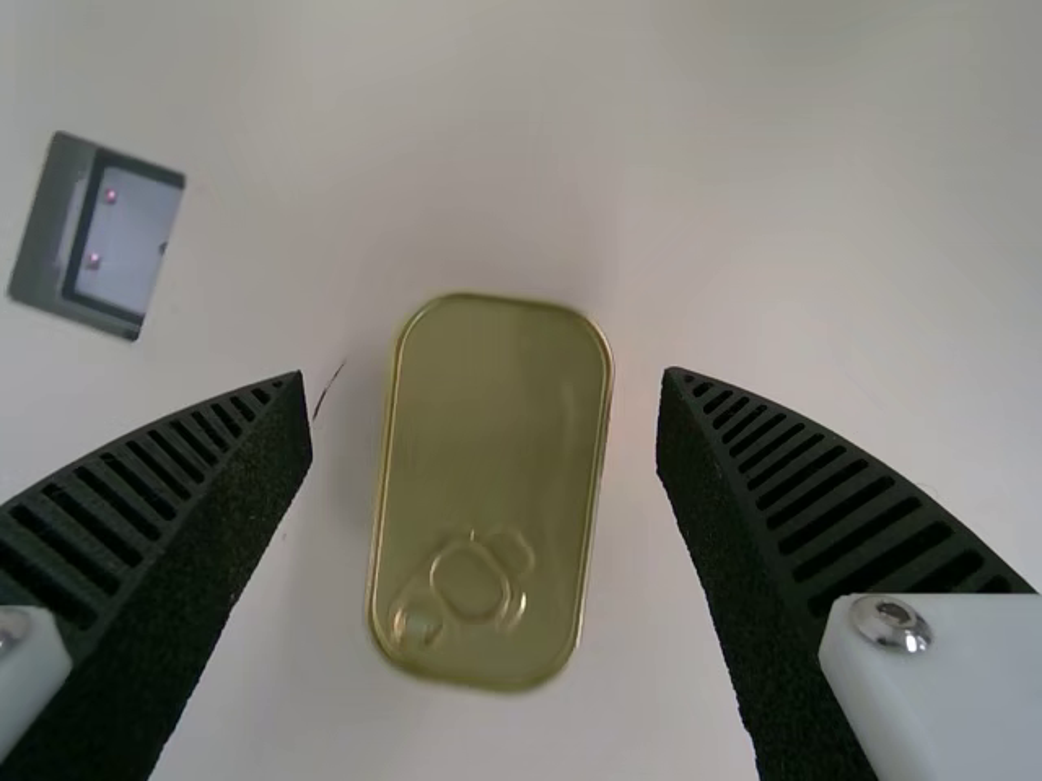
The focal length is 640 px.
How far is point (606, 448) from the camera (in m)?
0.20
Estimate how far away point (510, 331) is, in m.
0.20
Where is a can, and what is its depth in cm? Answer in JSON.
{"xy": [494, 488], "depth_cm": 20.5}
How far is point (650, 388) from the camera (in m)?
0.20
